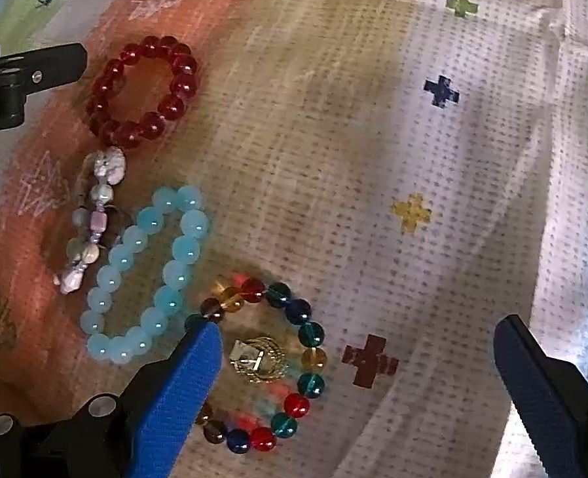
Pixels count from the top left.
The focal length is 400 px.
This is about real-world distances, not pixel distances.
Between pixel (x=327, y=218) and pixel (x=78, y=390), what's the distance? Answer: The straight-line distance between pixel (x=327, y=218) and pixel (x=78, y=390) is 13.8 cm.
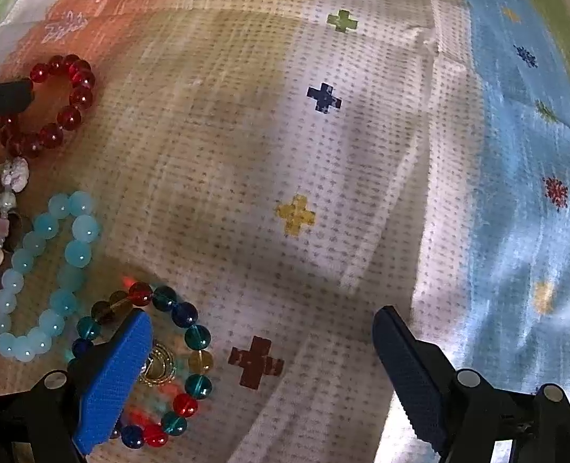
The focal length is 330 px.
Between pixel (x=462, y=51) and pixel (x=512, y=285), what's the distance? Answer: The straight-line distance between pixel (x=462, y=51) and pixel (x=512, y=285) is 13.6 cm.
